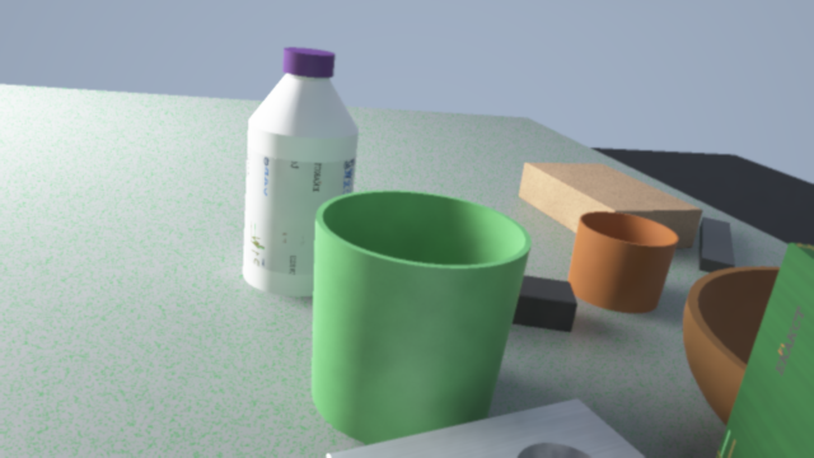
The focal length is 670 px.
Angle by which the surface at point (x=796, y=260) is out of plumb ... 1 degree
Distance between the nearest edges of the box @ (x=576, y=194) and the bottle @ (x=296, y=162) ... 22.8 centimetres
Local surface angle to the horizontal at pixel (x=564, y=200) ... 90 degrees
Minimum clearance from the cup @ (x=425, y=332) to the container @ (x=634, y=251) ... 13.3 centimetres
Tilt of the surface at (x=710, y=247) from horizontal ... 0 degrees
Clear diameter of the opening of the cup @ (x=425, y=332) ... 9.0 centimetres
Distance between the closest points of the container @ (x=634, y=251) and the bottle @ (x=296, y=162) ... 15.7 centimetres
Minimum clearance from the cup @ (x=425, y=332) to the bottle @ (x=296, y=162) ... 6.2 centimetres
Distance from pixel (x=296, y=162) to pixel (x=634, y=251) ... 22.0 centimetres
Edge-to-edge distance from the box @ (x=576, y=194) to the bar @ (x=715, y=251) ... 0.6 centimetres
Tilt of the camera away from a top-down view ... 70 degrees
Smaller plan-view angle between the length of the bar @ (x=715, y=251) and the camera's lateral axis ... 67 degrees
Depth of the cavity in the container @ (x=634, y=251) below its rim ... 4.7 centimetres
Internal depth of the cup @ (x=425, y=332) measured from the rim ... 8.6 centimetres
